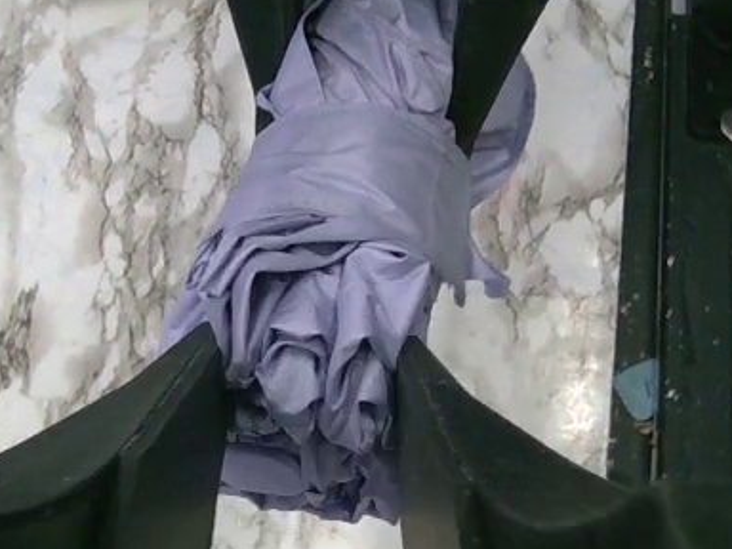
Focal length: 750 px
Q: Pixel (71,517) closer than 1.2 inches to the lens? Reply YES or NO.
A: NO.
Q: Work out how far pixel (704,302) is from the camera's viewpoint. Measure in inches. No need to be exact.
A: Approx. 19 inches.
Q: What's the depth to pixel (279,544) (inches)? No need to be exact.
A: Approx. 17 inches.
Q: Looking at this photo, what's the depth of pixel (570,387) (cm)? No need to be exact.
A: Approx. 46 centimetres.
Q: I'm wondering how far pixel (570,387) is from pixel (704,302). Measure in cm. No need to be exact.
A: Approx. 11 centimetres.
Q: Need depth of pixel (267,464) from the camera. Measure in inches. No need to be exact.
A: Approx. 6 inches.
